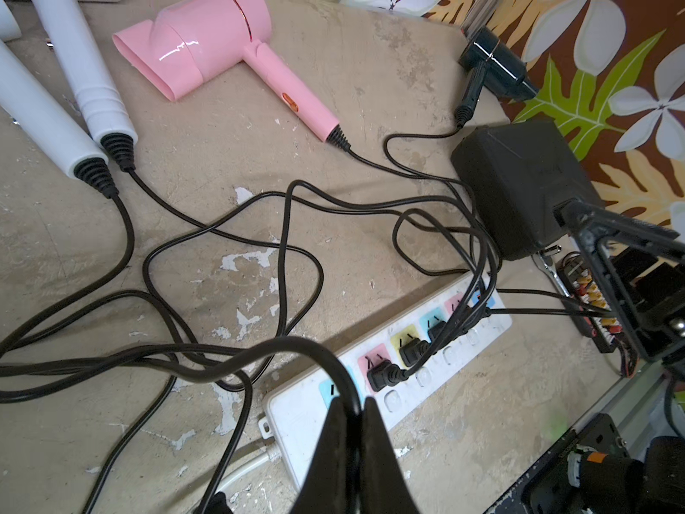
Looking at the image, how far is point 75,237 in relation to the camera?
25.5cm

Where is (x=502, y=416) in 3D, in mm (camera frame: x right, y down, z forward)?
(197, 183, 346)

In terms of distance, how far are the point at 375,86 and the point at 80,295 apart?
1.460 feet

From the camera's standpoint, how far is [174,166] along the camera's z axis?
0.303 metres

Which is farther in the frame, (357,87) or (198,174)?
(357,87)

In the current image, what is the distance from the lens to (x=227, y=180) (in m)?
0.318

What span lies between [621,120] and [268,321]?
65.0 centimetres

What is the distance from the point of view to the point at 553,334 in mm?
423

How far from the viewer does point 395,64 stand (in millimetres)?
496

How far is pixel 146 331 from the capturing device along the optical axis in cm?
25.1

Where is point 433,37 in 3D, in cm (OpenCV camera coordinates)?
(18.6, -42.1, 57.2)

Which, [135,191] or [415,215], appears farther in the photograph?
[415,215]

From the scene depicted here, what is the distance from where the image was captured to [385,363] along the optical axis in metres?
0.276

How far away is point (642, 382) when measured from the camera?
459mm

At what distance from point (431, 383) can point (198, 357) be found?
222 mm

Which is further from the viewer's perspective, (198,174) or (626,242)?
(198,174)

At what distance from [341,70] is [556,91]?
17.57 inches
